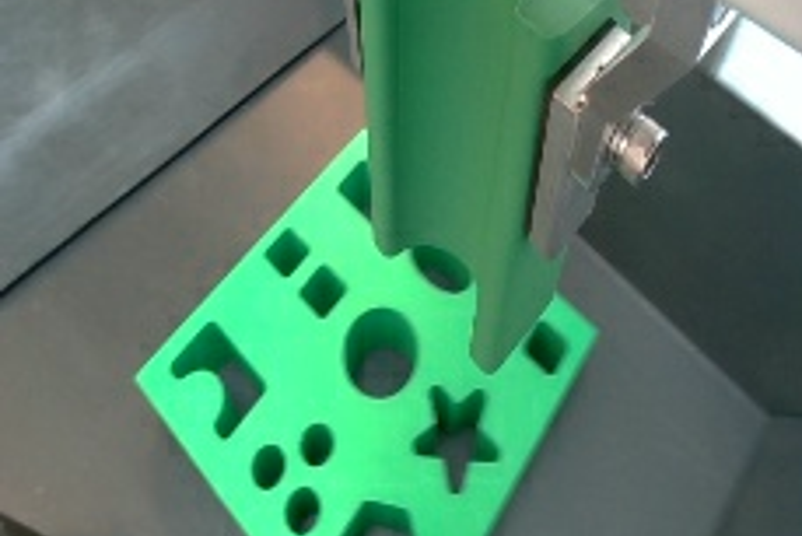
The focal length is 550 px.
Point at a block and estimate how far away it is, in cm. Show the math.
Location: (327, 390)
Edges: (224, 282), (496, 524)
Span in pixels = sqrt((496 - 224)^2 + (524 - 282)^2) = 364 px
Physical span ≈ 23.1 cm
Distance = focal length * physical span / span in pixels = 550 * 23.1 / 364 = 34.9 cm
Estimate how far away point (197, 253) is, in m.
0.470
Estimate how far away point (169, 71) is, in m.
0.507
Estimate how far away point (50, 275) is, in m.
0.457
